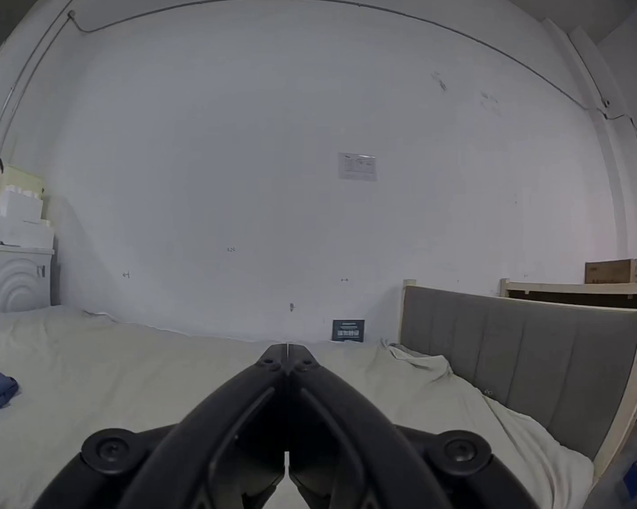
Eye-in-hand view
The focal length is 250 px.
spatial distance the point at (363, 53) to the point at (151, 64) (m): 1.6
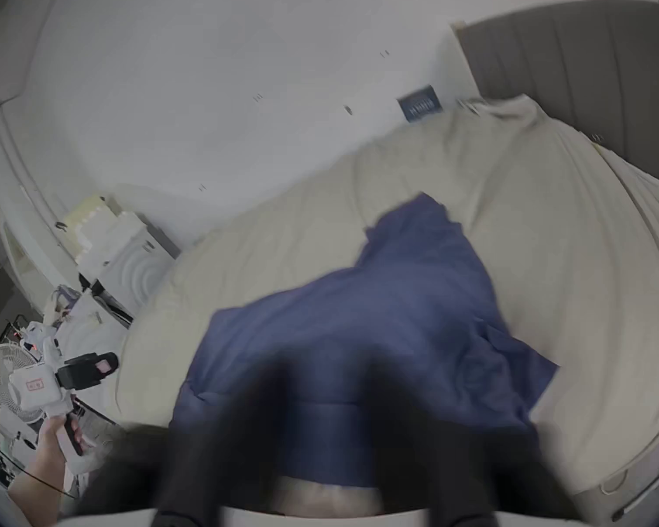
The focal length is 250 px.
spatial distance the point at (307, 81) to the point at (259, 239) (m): 0.7
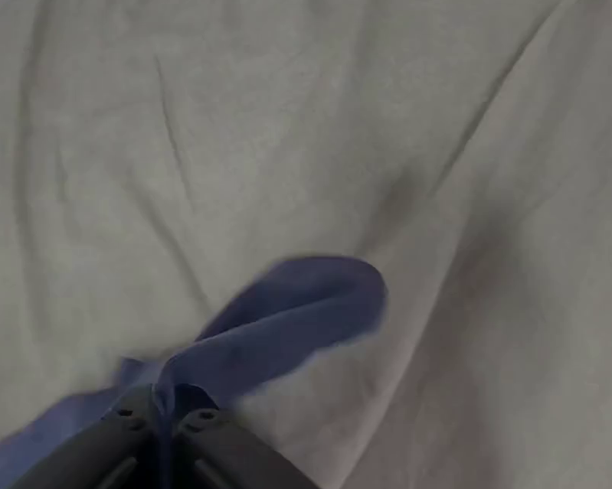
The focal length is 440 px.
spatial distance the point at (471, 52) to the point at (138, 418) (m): 0.3
